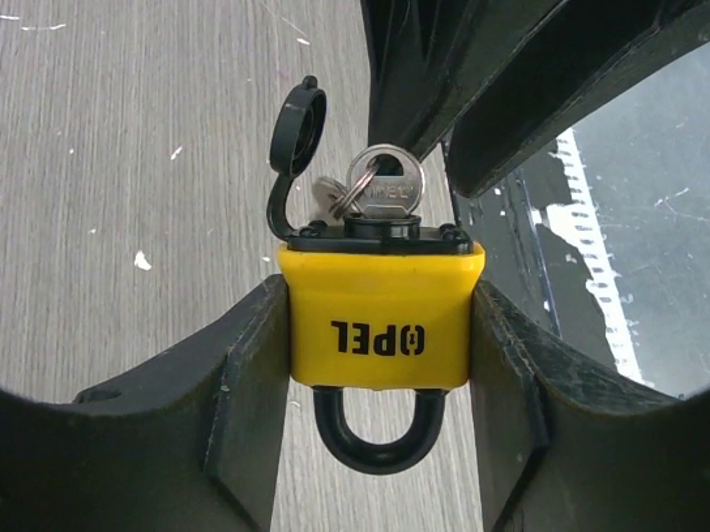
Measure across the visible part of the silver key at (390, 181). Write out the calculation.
True span ≈ 1.8 cm
Endpoints: (349, 181), (423, 181)
Apparent span = 423 − 349 = 74 px
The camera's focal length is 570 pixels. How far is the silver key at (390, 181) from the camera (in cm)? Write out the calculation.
Distance from the camera = focal length × true span ÷ apparent span = 570 × 1.8 ÷ 74 = 13.9 cm
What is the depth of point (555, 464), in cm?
6.7
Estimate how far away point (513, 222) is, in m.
0.400
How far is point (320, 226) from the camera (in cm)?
13.8
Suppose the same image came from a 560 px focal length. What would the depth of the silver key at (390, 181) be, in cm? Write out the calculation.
Distance from the camera = focal length × true span ÷ apparent span = 560 × 1.8 ÷ 74 = 13.6 cm
